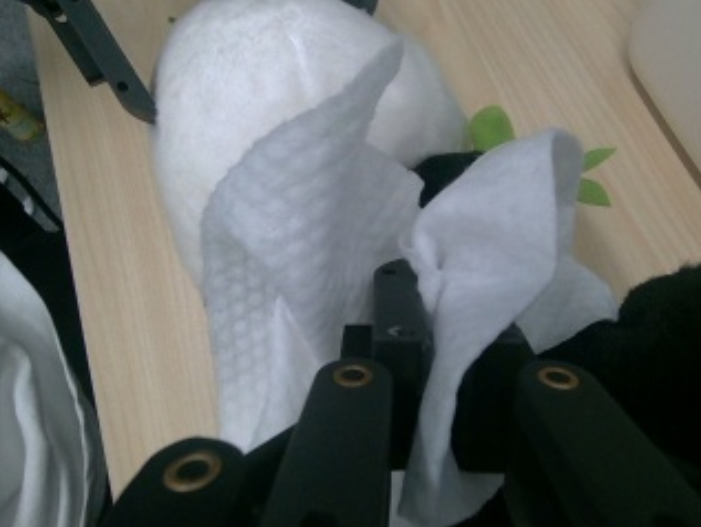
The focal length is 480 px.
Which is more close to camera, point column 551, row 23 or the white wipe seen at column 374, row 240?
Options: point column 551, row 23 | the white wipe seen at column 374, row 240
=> the white wipe seen at column 374, row 240
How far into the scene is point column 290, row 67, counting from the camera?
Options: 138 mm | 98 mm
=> 138 mm
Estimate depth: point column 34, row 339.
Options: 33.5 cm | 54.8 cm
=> 33.5 cm
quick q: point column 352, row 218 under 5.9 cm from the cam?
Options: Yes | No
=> No
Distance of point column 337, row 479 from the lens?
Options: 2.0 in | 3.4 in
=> 2.0 in
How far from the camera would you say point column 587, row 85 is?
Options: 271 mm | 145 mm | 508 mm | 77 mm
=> 271 mm
